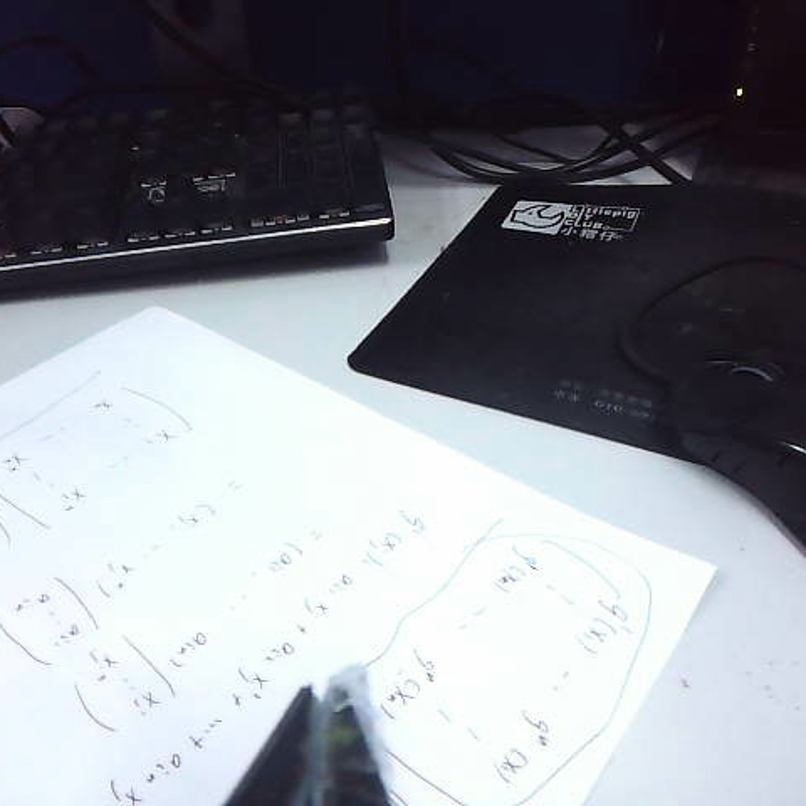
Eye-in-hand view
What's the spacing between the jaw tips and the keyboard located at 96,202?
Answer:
About 36.6 centimetres.
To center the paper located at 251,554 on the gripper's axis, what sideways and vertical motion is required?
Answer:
Left by 4.3 centimetres, down by 10.2 centimetres.
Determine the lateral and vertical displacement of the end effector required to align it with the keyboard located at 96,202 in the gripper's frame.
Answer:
Left by 15.3 centimetres, down by 3.9 centimetres.
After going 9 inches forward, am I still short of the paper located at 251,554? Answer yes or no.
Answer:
No.
